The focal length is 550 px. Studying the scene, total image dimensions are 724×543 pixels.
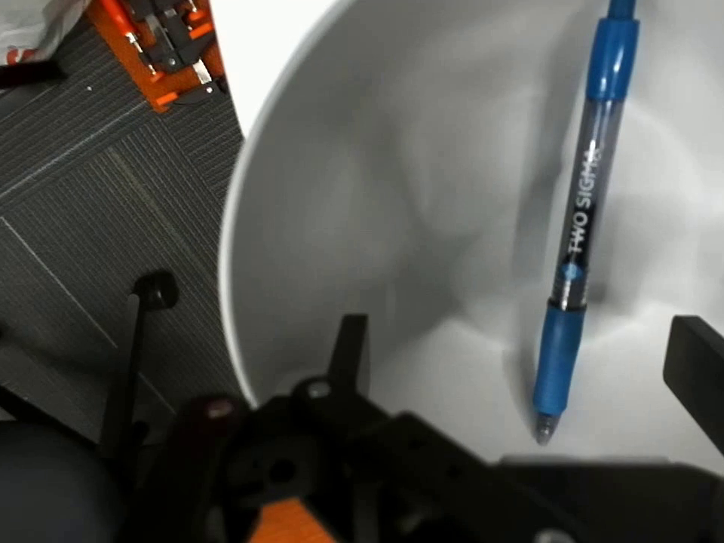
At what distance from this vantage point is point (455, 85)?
0.152 metres

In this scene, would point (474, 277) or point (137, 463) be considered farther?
point (137, 463)

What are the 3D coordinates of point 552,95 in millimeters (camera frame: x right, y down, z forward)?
(55, -51, 156)

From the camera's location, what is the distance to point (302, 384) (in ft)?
0.383

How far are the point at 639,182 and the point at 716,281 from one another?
4.2 centimetres

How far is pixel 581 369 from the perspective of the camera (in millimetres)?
185

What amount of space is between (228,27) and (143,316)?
88.6 centimetres

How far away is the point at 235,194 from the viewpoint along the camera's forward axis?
104 mm

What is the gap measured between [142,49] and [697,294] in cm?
86.5

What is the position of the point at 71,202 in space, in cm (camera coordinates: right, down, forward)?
(-48.0, -11.5, 97.1)

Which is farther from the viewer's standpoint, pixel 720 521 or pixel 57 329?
pixel 57 329

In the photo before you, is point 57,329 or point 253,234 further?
point 57,329

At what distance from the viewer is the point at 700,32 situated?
0.133 m

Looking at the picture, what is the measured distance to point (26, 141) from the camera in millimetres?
939

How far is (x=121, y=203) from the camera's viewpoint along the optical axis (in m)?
0.960

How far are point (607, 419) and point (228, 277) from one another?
13.6 cm

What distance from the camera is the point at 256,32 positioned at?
15.8cm
